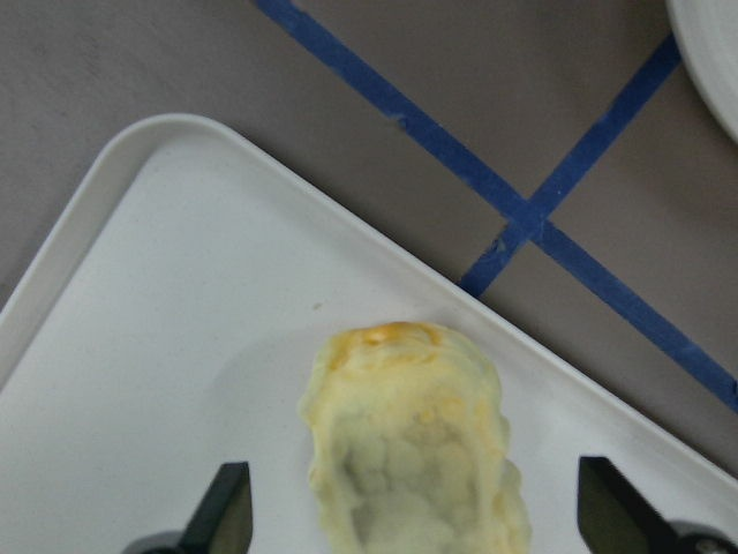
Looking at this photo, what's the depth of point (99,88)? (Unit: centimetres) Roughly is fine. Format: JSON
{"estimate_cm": 20}
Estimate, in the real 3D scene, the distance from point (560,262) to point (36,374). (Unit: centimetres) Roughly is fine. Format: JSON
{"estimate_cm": 21}
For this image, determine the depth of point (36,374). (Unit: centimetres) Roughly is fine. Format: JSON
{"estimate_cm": 21}
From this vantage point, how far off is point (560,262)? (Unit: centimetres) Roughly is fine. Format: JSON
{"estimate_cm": 20}
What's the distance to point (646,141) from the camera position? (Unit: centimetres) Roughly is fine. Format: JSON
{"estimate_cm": 20}
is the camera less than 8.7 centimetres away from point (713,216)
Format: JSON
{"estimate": false}
